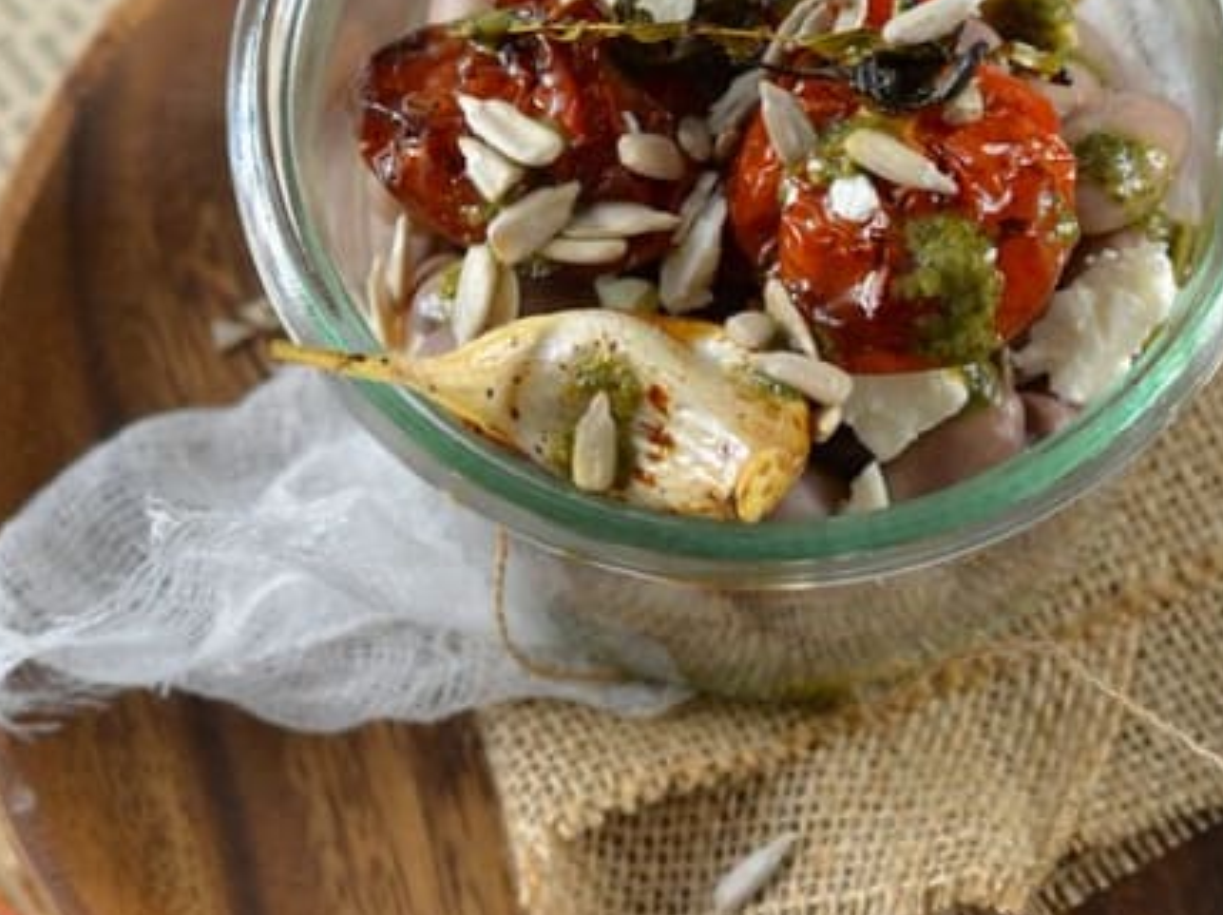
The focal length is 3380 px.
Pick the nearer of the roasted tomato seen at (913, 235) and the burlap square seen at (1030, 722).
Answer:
That would be the roasted tomato.
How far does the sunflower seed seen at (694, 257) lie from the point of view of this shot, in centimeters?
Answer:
Close to 31.8 cm.
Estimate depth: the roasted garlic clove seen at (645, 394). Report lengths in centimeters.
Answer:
Somewhere near 30.5 cm.
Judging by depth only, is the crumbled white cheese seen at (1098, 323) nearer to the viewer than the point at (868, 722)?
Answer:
Yes.
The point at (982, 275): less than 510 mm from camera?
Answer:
Yes.
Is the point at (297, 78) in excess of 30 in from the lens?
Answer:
No.
